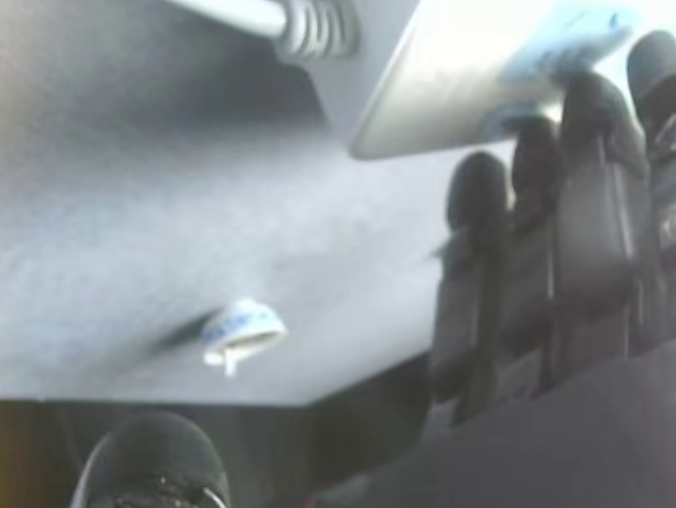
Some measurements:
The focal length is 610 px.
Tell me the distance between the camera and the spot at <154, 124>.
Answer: 18.0 cm
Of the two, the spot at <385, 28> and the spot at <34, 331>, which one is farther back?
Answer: the spot at <34, 331>
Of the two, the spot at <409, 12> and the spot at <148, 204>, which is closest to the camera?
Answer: the spot at <409, 12>
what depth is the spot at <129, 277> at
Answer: 26.2 cm
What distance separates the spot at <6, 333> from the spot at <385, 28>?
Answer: 21.0 cm
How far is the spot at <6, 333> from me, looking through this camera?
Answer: 26.9 cm
